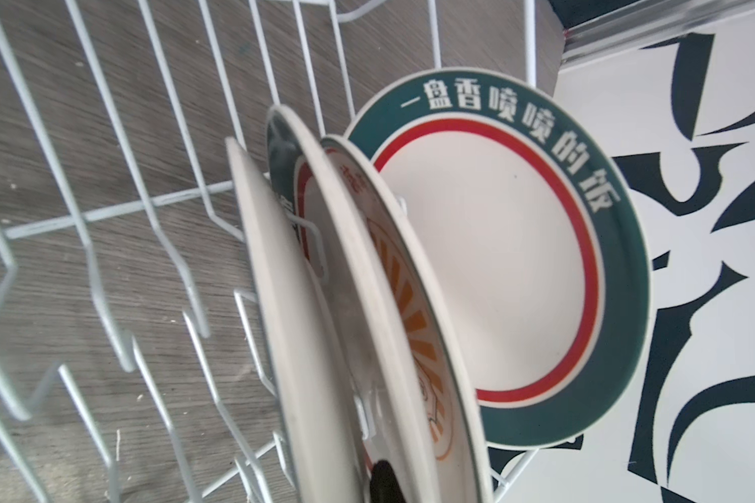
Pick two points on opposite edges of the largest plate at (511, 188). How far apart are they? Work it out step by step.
Actual size ≈ 14.1 cm
Edge pixels: (443, 69), (603, 413)
Size in pixels = sqrt((603 - 443)^2 + (413 - 69)^2) = 379 px
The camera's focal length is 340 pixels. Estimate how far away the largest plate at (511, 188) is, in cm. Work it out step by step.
Distance from the camera = focal length * actual size / size in pixels = 340 * 14.1 / 379 = 12.6 cm
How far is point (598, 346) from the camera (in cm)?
13.1
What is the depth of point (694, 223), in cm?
35.1
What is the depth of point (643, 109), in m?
0.394
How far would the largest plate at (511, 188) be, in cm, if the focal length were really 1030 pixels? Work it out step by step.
Distance from the camera = focal length * actual size / size in pixels = 1030 * 14.1 / 379 = 38.3 cm
